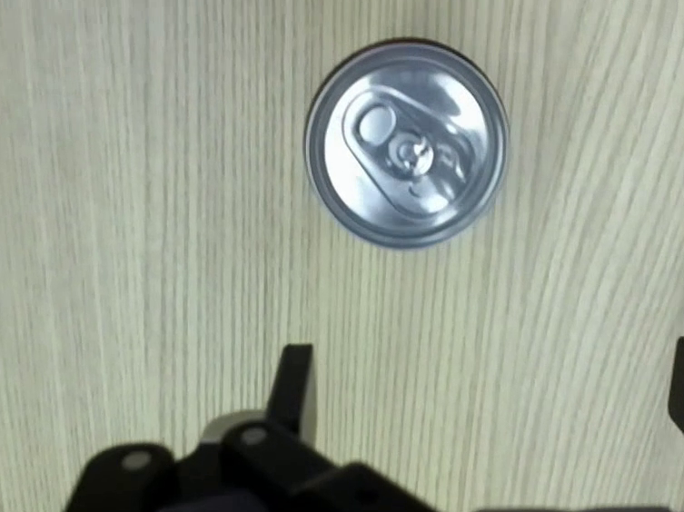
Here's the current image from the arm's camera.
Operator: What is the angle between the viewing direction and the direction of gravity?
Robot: About 15 degrees.
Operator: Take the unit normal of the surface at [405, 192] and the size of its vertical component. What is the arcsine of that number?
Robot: About 86 degrees.
